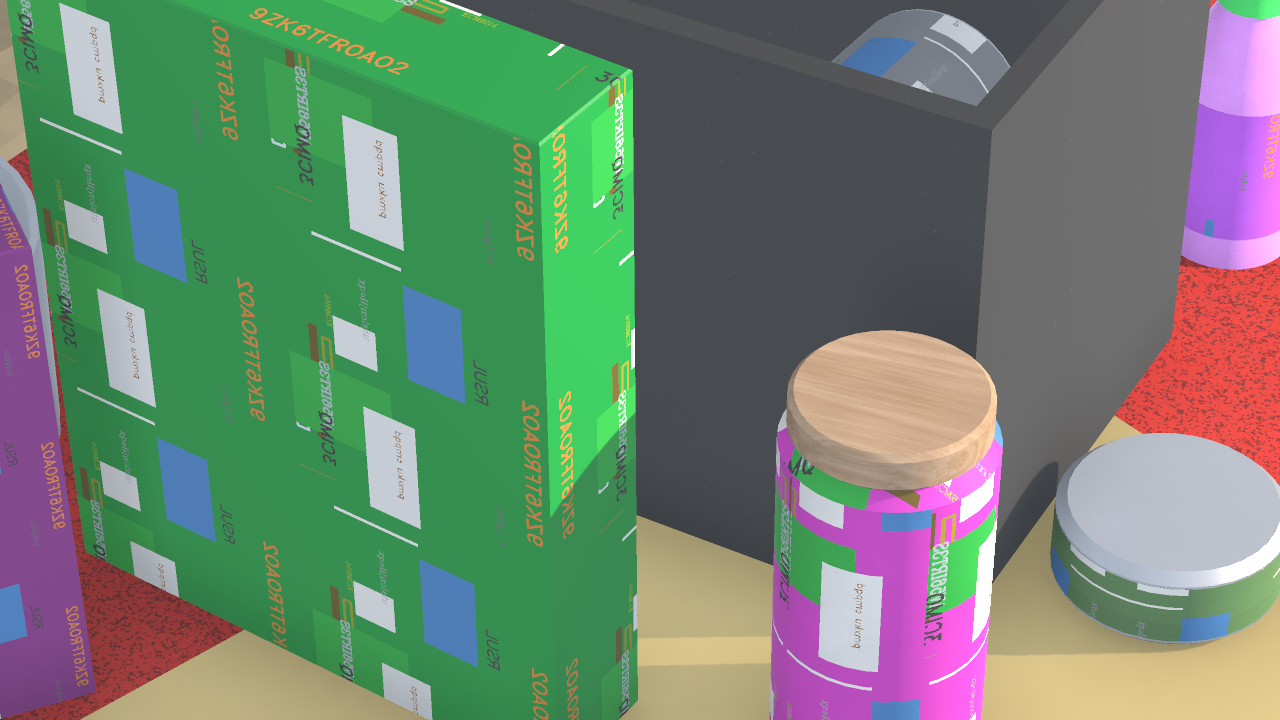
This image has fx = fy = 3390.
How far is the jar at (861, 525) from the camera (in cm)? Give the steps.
Physical size ≈ 7.1 cm
Edge pixels: (775, 523), (995, 529)
Apparent size = √((995 − 775)² + (529 − 523)²) = 220 px
Depth = focal length × physical size ÷ apparent size = 3390 × 7.1 ÷ 220 = 109.4 cm
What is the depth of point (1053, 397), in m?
1.240
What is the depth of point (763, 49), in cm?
112.5
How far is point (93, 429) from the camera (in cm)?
121.4
